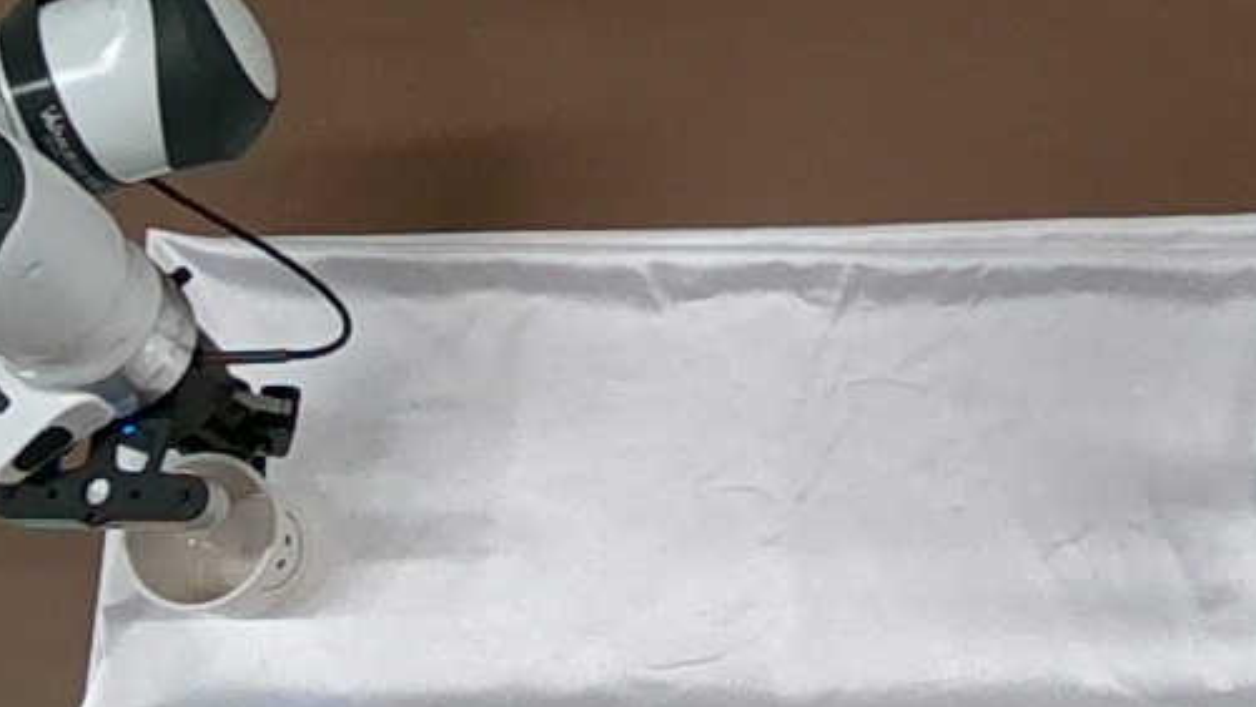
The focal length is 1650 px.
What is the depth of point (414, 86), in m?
1.177
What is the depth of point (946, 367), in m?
1.086
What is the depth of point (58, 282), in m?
0.736
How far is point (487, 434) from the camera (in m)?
1.081
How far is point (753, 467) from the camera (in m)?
1.067
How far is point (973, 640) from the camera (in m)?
1.030
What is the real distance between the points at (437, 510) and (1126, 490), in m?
0.444
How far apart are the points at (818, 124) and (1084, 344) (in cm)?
24.0
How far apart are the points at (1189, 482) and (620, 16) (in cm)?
51.2
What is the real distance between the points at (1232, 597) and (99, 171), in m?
0.693
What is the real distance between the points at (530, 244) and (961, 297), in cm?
29.3
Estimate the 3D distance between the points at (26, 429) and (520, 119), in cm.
43.2
